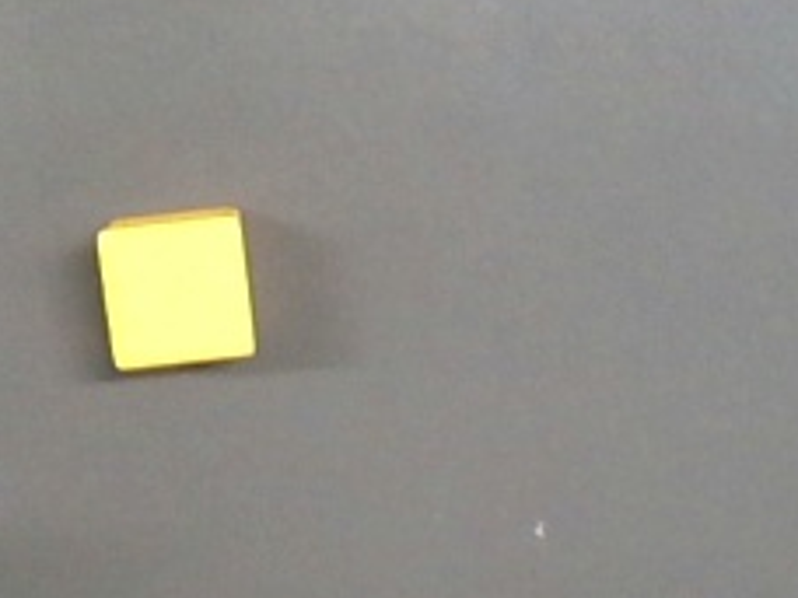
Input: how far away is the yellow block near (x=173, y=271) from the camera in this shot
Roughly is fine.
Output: approximately 480 mm
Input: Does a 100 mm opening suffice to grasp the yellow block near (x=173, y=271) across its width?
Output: yes
